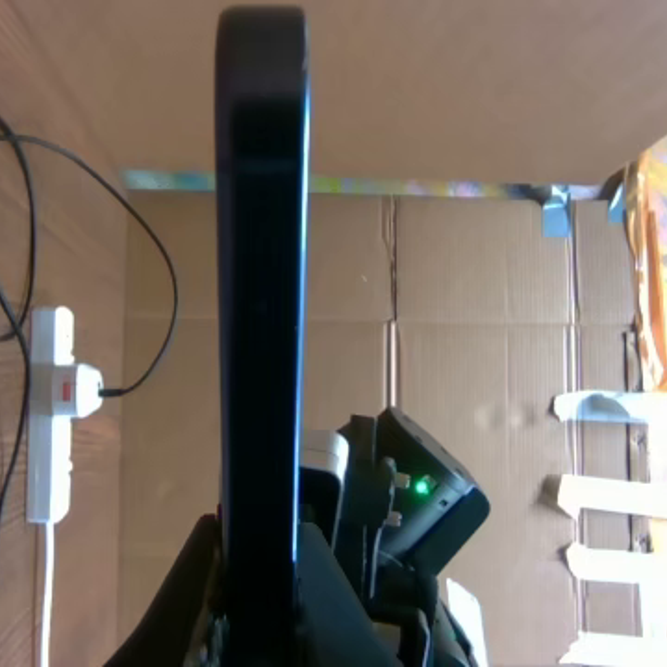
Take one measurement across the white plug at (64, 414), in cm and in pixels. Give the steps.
Physical size ≈ 20.6 cm
Opposite edges: (62, 518), (67, 309)
Size in the image = sqrt((67 - 62)^2 + (518 - 309)^2) = 209 px
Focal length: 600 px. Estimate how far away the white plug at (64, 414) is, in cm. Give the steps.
Depth = focal length * physical size / size in the image = 600 * 20.6 / 209 = 59.1 cm
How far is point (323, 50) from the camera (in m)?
0.605
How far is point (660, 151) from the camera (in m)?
1.023
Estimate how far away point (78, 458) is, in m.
0.729
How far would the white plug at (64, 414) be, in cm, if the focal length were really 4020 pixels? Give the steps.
Depth = focal length * physical size / size in the image = 4020 * 20.6 / 209 = 396.2 cm
